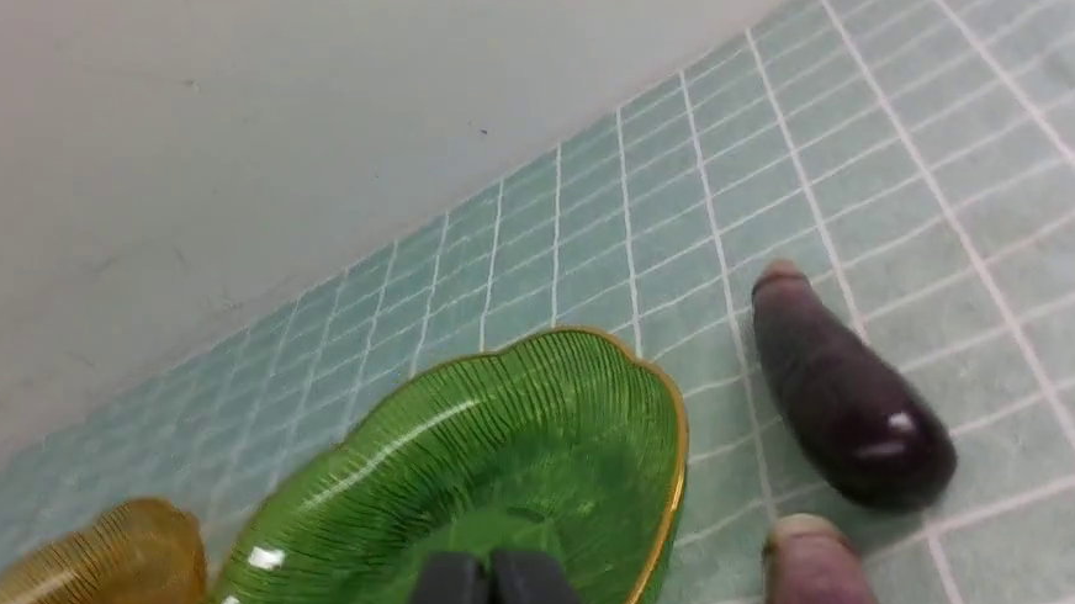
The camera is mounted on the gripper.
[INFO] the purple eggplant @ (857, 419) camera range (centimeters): 35.2
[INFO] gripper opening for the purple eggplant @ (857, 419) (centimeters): 3.7
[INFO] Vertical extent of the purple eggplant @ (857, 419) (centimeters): 3.8
